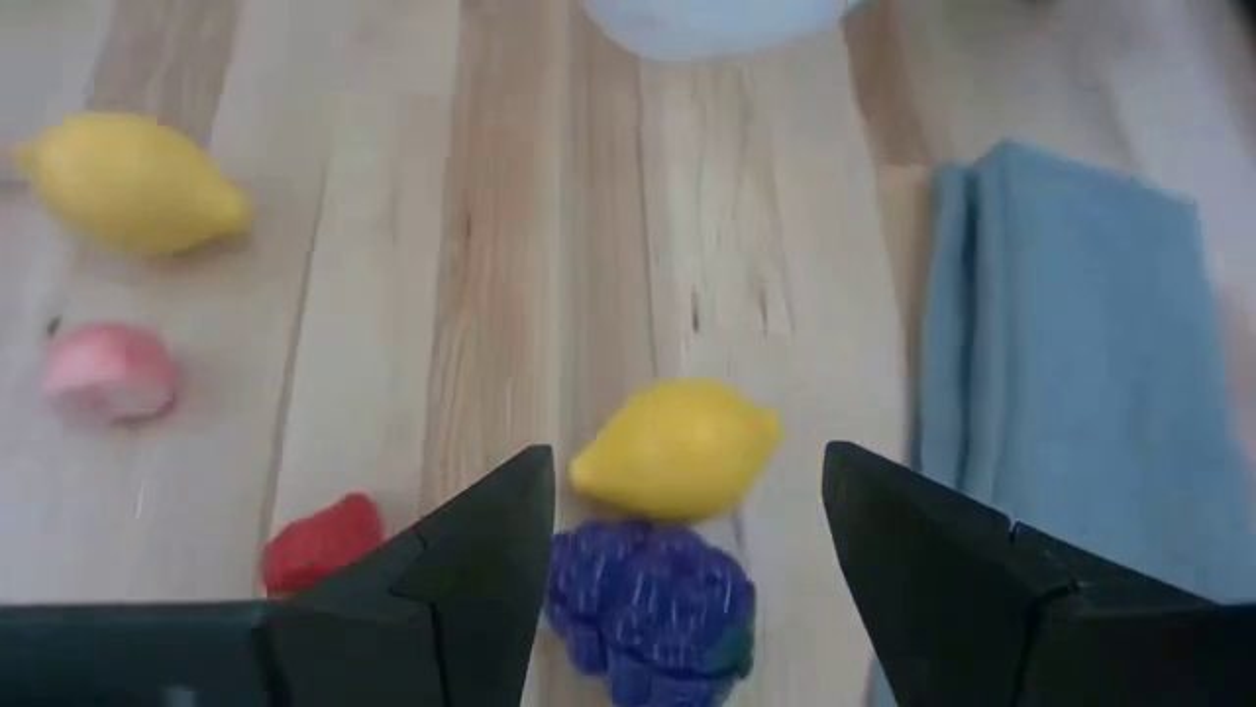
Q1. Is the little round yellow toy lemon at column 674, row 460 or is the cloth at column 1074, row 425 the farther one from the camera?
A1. cloth

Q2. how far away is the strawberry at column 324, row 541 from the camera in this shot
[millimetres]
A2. 170

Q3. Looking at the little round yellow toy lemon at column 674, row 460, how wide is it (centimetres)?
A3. 4.4

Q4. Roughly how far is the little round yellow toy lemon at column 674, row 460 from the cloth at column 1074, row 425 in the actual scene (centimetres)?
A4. 14.3

